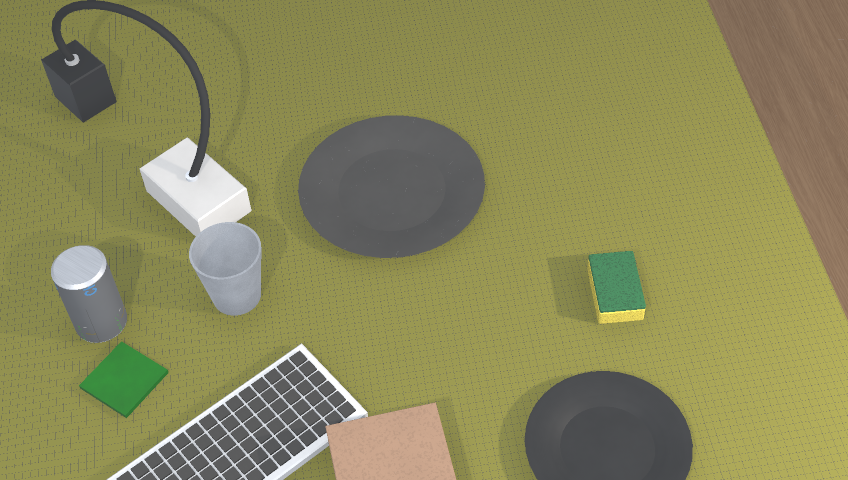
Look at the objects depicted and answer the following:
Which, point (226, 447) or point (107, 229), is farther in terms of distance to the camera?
point (107, 229)

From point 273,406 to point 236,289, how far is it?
15.3 centimetres

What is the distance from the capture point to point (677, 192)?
1708mm

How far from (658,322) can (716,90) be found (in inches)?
16.48

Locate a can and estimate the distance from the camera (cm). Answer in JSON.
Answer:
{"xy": [89, 293], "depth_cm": 150.8}

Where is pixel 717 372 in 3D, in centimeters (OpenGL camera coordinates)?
(35.4, -16.0, -153.3)

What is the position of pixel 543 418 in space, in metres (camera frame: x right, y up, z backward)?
(0.140, -0.209, -1.487)

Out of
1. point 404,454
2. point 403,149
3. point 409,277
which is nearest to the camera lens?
point 404,454

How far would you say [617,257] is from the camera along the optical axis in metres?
1.606

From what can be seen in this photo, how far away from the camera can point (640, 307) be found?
1559 mm

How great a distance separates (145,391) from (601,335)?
1.842 ft

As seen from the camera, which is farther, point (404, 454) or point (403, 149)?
point (403, 149)

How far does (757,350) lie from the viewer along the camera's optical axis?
61.02 inches

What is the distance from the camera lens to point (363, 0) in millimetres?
1966

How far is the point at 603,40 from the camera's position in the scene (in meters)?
1.893

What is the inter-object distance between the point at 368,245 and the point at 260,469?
34.3cm

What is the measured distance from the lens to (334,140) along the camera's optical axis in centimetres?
176.8

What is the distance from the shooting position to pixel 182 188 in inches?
65.96
